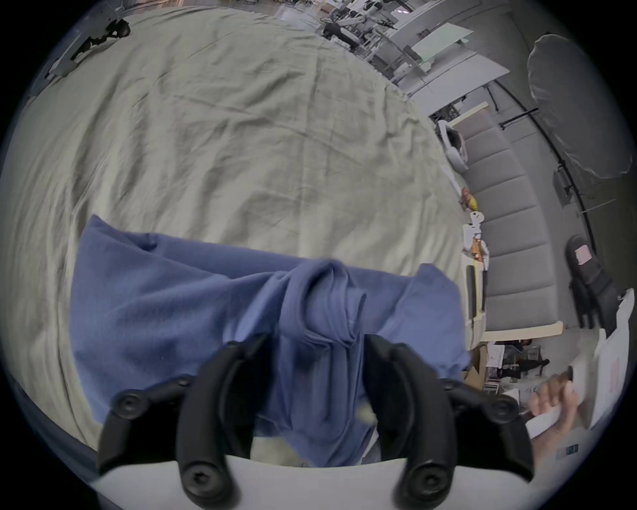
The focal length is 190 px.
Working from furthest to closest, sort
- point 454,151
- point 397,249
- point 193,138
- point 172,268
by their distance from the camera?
point 454,151
point 397,249
point 193,138
point 172,268

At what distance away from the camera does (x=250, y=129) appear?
0.148 metres

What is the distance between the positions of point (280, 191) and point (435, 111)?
291.8cm

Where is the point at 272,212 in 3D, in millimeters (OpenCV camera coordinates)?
(-37, -35, 147)

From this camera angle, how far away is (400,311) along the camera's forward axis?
0.171m

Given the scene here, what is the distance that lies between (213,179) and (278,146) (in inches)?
2.92

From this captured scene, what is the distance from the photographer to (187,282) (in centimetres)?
9.3

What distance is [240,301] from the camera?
104 millimetres

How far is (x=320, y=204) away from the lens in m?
0.177

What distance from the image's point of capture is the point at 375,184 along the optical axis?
0.238 m

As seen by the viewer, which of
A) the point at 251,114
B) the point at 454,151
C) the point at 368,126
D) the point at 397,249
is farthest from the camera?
the point at 454,151

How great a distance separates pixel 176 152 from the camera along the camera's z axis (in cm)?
10.7

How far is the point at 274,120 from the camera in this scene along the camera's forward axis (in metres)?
0.166

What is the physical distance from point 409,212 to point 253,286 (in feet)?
0.876

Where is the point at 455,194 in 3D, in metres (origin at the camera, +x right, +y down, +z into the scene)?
(0.488, -0.218, 0.530)

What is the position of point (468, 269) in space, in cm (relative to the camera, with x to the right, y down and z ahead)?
(44.1, 4.0, 43.9)

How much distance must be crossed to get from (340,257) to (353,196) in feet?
0.255

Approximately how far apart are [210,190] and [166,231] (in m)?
0.044

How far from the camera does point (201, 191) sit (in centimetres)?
11.7

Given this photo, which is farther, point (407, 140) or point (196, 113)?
point (407, 140)

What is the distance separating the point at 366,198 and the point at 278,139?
123 millimetres

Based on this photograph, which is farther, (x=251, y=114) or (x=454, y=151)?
(x=454, y=151)

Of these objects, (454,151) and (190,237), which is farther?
(454,151)
